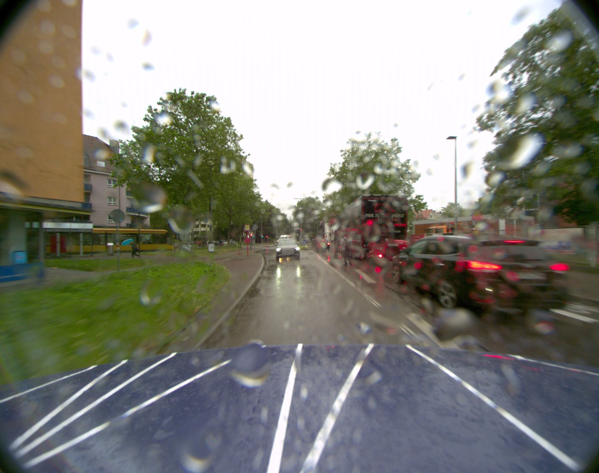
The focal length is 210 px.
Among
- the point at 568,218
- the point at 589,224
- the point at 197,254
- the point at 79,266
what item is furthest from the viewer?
the point at 197,254

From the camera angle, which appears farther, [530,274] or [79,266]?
[79,266]

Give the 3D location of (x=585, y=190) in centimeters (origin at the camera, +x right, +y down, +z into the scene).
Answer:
(1409, -242, 1043)

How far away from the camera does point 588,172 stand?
407 inches

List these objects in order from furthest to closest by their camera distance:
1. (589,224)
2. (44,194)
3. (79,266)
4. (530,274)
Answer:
(79,266) → (589,224) → (44,194) → (530,274)

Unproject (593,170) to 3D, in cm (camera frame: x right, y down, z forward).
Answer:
(1238, -288, 888)

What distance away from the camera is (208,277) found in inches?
321

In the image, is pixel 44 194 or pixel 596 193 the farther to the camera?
pixel 596 193

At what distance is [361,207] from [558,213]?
9.46 m

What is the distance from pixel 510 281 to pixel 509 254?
0.50 metres

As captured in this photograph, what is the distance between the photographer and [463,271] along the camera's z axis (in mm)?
4070

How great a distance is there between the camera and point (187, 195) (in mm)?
20781

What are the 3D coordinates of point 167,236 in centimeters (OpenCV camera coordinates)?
(-1747, -33, 2750)

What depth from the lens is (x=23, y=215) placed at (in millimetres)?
7305

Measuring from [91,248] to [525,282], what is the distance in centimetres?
3109

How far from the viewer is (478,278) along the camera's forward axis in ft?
12.4

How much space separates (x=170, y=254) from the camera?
68.9 feet

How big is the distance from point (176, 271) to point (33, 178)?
19.3 feet

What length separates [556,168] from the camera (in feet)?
29.5

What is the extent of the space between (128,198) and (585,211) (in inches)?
1936

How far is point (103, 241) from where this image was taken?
22.2 m

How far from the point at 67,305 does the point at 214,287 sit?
3.00 metres

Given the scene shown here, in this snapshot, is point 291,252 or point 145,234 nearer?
point 291,252
